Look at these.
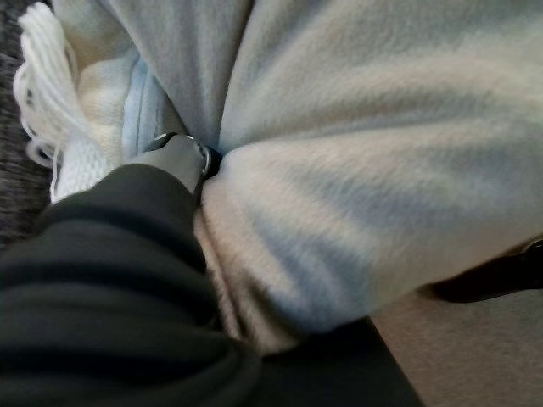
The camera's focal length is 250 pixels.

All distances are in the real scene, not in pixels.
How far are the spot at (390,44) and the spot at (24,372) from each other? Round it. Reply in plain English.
Taking depth into account, the spot at (390,44) and the spot at (24,372) are 8 centimeters apart.

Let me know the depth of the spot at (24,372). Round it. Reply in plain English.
The camera is separated from the spot at (24,372) by 3 centimeters.

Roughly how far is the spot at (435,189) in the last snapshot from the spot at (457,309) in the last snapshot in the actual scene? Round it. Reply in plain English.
From the spot at (435,189) in the last snapshot to the spot at (457,309) in the last snapshot it is 45 centimeters.

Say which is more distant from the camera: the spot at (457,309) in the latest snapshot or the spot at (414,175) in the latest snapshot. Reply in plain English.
When the spot at (457,309) in the latest snapshot and the spot at (414,175) in the latest snapshot are compared by camera distance, the farther is the spot at (457,309) in the latest snapshot.

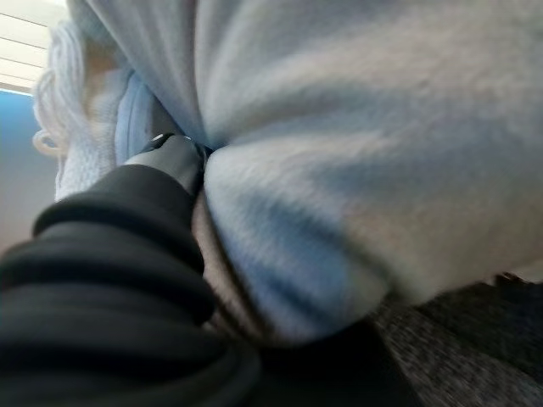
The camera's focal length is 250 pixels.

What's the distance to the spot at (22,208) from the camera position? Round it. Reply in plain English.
The photo places the spot at (22,208) at a depth of 42 centimeters.

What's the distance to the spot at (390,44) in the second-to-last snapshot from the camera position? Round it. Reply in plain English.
The distance between the lens and the spot at (390,44) in the second-to-last snapshot is 5 centimeters.

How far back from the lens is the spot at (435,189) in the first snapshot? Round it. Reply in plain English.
By my estimate, the spot at (435,189) in the first snapshot is 5 centimeters from the camera.

